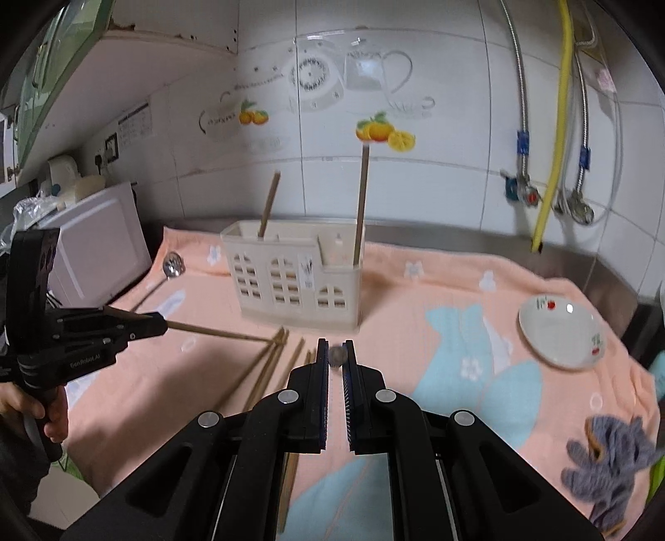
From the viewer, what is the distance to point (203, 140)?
43.6 cm

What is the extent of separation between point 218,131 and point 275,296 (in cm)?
36.9

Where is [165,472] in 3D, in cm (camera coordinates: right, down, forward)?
(-4.2, 4.8, 4.1)

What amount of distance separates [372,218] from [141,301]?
1.680 ft

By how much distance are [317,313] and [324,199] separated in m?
0.220

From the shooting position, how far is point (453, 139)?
339 mm

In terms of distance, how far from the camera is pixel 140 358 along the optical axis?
308 mm

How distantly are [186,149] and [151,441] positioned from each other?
22.09 inches

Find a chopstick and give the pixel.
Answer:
[338, 356]

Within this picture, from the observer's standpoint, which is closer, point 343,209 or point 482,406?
point 482,406

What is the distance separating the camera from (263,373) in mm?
304

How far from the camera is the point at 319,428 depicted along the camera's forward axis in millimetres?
65

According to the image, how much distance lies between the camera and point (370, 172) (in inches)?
16.06

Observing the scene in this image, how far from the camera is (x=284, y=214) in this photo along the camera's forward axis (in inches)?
19.26

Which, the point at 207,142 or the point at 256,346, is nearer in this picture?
the point at 256,346

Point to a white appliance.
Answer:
(96, 249)

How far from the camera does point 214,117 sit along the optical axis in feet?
1.325

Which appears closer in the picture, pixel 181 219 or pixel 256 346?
pixel 256 346

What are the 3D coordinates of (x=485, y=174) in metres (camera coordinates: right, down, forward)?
(0.263, -0.185, 0.352)
